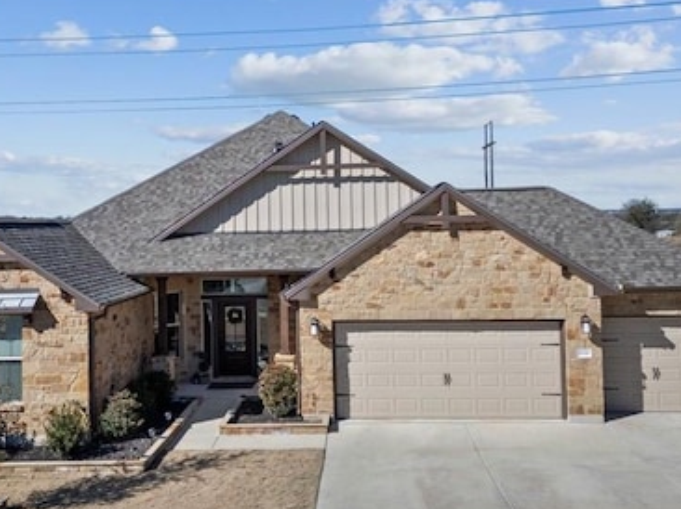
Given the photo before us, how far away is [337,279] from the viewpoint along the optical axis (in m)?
17.0

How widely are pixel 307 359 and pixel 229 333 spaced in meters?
4.89

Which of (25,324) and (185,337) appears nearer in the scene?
(25,324)

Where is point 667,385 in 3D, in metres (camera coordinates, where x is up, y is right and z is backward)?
(-3.00, 7.52, -17.76)

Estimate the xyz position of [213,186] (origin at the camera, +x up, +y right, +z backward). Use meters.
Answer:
(2.20, -4.13, -23.73)

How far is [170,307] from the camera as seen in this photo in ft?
69.0

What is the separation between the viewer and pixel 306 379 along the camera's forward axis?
17.0 m

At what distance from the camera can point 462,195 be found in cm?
1648

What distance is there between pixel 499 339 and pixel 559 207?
5845 mm

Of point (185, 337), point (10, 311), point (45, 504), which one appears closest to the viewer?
point (45, 504)

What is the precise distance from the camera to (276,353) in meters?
20.0

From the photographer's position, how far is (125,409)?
15577 mm

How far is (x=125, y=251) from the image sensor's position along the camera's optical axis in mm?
20402

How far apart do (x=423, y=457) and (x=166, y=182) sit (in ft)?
45.4

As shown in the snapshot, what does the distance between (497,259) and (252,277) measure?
275 inches

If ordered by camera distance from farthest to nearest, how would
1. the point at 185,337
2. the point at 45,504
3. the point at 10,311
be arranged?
the point at 185,337, the point at 10,311, the point at 45,504

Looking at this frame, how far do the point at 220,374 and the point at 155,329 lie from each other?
2298 mm

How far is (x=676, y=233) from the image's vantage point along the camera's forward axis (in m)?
76.5

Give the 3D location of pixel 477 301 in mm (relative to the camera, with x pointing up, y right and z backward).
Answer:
(-1042, 3038, -16827)

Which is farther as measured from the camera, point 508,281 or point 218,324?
point 218,324

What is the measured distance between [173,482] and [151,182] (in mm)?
13272

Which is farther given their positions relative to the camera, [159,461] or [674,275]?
[674,275]

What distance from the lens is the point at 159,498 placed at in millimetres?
12445
